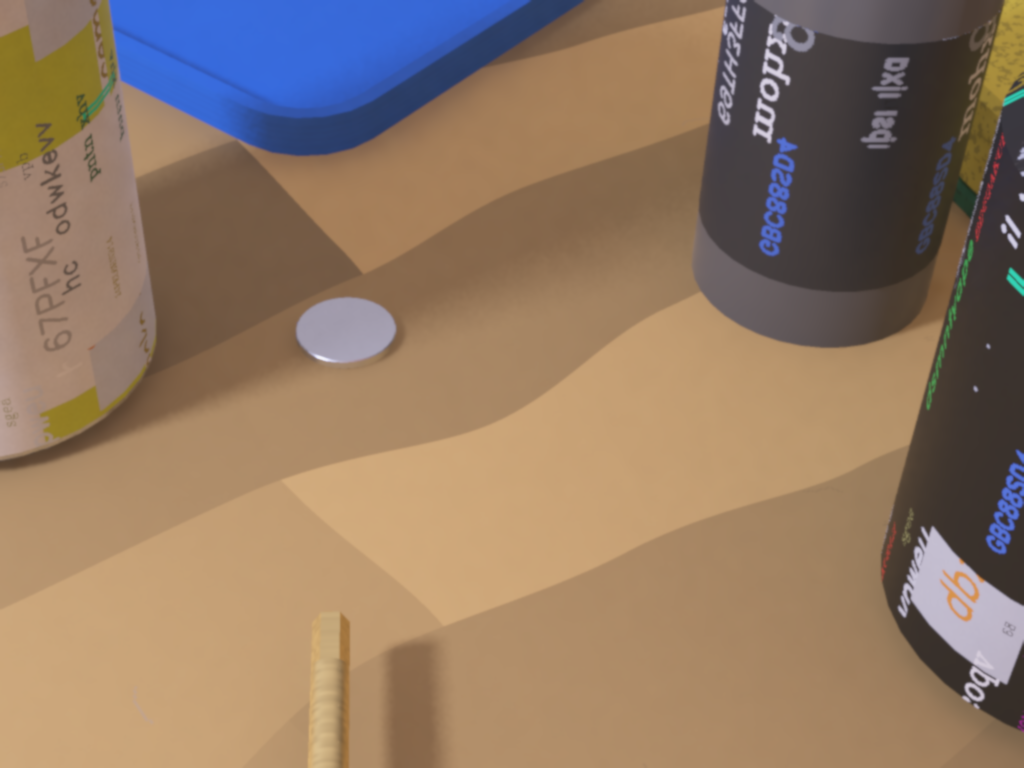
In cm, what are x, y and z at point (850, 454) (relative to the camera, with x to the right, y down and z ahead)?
(6.5, 1.4, 31.7)

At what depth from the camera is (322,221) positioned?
36.7cm

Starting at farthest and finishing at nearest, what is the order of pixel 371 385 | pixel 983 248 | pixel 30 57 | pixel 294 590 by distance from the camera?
1. pixel 371 385
2. pixel 294 590
3. pixel 30 57
4. pixel 983 248

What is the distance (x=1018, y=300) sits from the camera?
0.224 metres

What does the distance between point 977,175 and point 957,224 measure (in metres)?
0.012

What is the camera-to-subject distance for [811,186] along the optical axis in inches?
12.38

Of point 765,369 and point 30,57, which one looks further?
point 765,369

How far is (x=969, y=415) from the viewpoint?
24.2 centimetres

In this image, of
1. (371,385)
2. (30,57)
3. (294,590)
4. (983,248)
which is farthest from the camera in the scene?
(371,385)

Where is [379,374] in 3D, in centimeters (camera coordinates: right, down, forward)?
(-2.7, -0.2, 32.9)

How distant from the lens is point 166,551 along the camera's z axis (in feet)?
0.960

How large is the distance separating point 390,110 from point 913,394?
143mm

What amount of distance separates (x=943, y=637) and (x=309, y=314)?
0.477ft

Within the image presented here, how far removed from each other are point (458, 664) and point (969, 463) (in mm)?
91

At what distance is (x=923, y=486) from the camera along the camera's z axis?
0.261m

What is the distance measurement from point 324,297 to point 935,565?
0.477 feet

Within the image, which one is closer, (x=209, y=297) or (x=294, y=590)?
(x=294, y=590)

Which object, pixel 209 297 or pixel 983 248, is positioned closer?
pixel 983 248

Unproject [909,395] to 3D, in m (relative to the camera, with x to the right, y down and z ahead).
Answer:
(0.080, 0.002, 0.330)

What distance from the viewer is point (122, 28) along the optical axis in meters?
0.420

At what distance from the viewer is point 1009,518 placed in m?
0.241

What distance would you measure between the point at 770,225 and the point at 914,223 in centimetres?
2.8

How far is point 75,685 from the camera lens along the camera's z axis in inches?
10.64
